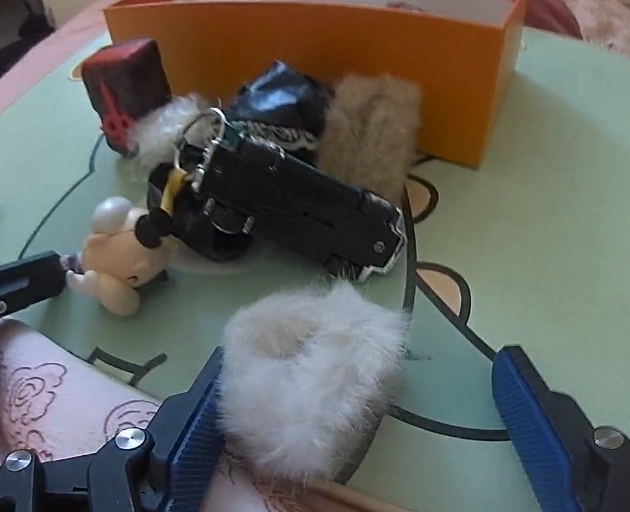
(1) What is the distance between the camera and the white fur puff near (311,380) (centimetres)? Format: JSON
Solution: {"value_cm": 9.1}
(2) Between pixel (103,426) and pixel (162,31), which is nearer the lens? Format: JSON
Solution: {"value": "pixel (103,426)"}
